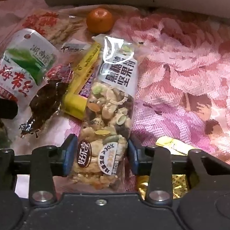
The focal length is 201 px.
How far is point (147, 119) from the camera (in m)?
0.174
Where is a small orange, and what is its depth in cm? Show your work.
Pixel: (99, 20)
Edge pixels: (86, 23), (115, 18)
Size in the image = sqrt((115 - 86)^2 + (23 - 18)^2) = 29 px
Real size ≈ 3.7 cm
Depth = focal length * real size / size in the image = 201 * 3.7 / 29 = 25.6 cm
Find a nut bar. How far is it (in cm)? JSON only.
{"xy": [110, 109], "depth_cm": 13.2}
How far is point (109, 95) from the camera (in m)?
0.137
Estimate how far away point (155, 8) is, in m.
0.246
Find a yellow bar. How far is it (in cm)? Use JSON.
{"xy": [81, 82], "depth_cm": 20.1}
